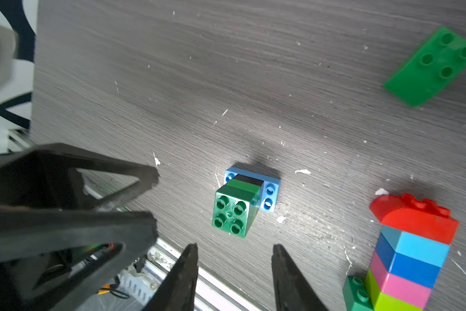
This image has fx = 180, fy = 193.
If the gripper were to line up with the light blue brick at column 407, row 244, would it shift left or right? right
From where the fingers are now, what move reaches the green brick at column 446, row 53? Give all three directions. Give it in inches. right by 6.2 in, up by 3.3 in, forward by 3.7 in
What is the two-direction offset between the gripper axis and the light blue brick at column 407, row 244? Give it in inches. right by 5.5 in, down by 1.9 in
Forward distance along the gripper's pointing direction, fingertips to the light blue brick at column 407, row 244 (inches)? 1.7 in
